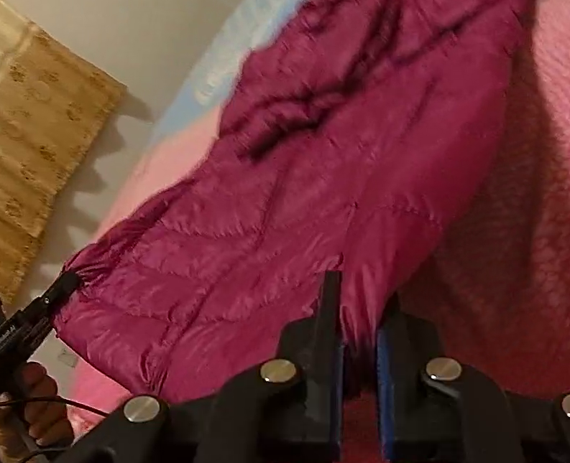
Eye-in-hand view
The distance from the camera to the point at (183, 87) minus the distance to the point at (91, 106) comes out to -0.6 m.
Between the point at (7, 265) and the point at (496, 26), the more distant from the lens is the point at (7, 265).
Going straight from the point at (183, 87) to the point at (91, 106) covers 0.9 m.
